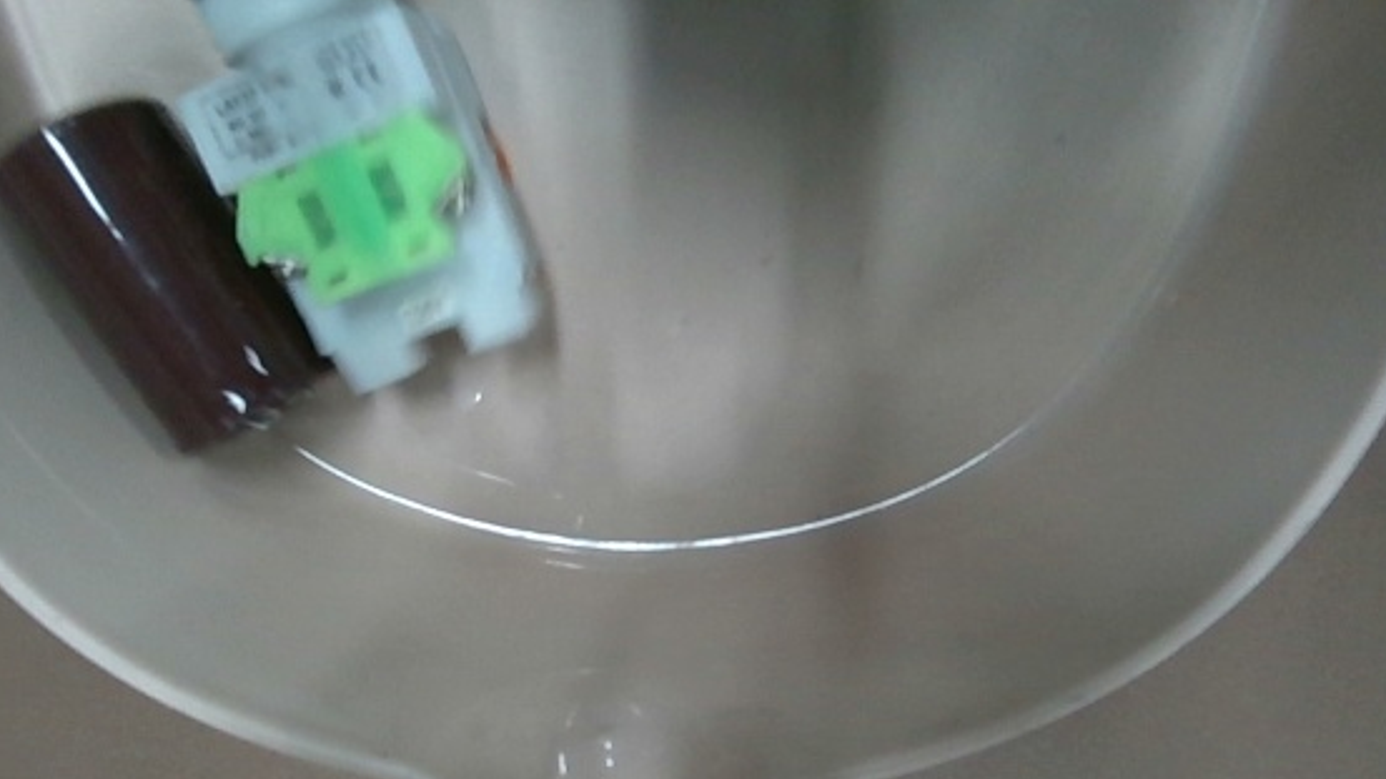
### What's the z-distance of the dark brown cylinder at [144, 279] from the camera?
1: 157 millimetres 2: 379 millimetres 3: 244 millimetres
1

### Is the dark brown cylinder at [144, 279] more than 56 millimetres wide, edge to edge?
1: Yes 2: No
2

